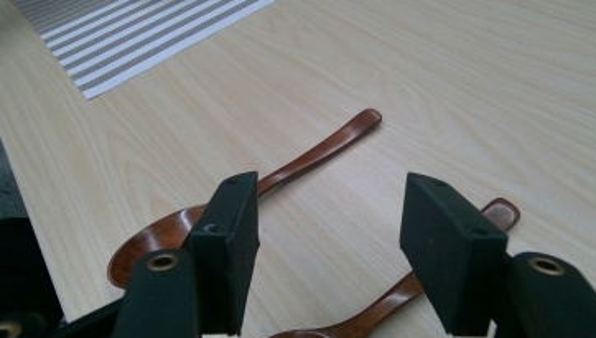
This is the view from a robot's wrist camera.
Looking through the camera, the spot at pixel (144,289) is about 62mm away.
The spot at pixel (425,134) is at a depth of 232mm.
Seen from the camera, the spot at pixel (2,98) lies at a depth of 316mm.
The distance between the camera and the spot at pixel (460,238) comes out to 73mm.
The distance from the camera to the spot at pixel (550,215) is 189mm.
